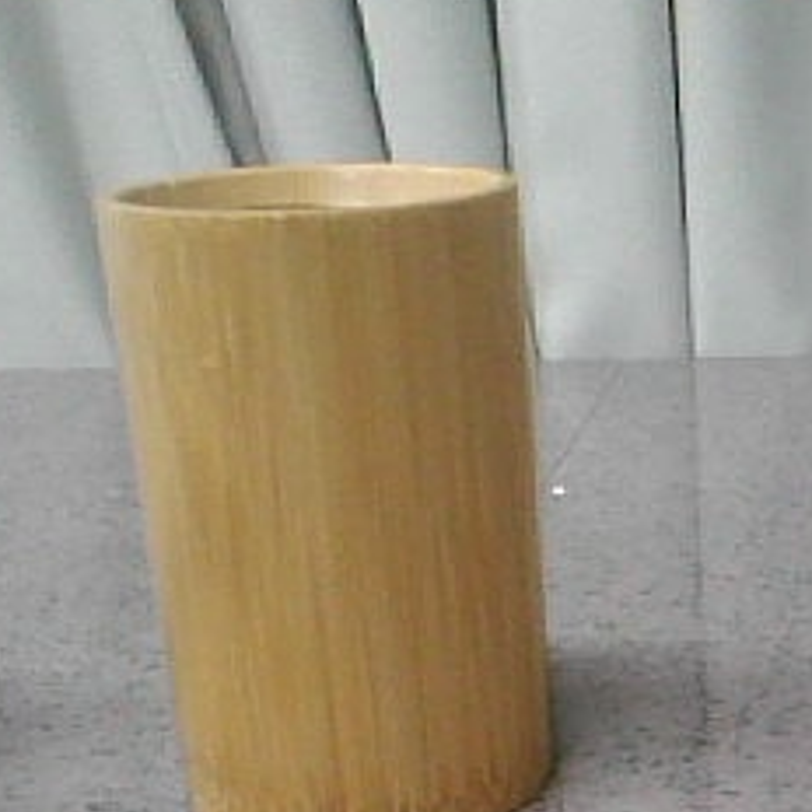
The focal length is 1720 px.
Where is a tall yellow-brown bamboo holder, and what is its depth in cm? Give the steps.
Pixel: (323, 341)
Edges: (150, 525), (533, 492)
Apparent size = sqrt((533 - 150)**2 + (525 - 492)**2) = 384 px
True size ~ 7.5 cm
Depth = focal length * true size / apparent size = 1720 * 7.5 / 384 = 33.6 cm
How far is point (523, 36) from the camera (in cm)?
72.9
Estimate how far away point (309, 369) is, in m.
0.316
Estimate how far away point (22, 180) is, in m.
0.767
